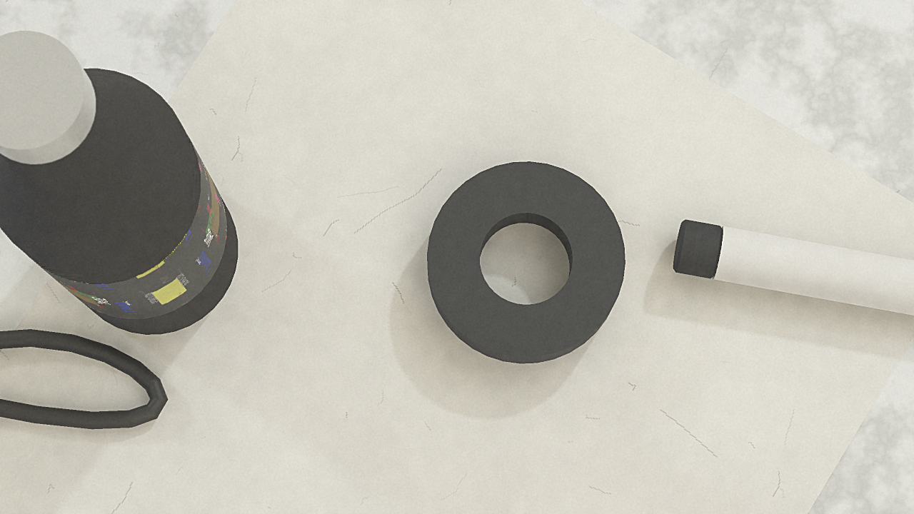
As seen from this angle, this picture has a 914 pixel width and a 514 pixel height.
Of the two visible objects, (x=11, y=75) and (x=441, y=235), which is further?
(x=441, y=235)

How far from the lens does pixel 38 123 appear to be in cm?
51.7

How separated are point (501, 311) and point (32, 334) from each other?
16.3 cm

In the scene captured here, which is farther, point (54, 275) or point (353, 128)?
point (353, 128)

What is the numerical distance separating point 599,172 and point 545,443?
3.87 inches

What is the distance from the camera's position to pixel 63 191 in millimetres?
564

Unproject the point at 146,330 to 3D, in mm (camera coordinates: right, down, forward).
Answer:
(-107, 26, 731)

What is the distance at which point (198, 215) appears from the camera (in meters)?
0.637

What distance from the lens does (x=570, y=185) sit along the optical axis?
73.1cm

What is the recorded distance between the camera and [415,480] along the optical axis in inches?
28.86

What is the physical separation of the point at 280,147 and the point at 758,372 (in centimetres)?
18.6

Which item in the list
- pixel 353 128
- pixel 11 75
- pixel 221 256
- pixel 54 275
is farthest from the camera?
pixel 353 128

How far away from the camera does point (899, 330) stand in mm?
742

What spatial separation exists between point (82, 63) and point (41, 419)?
12.9cm

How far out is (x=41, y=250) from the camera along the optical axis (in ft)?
1.964

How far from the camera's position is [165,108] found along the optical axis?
0.608 meters

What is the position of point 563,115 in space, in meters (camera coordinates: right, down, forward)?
(0.038, -0.051, 0.755)

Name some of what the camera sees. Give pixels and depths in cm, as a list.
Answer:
- bottle (108,190): 57.5 cm
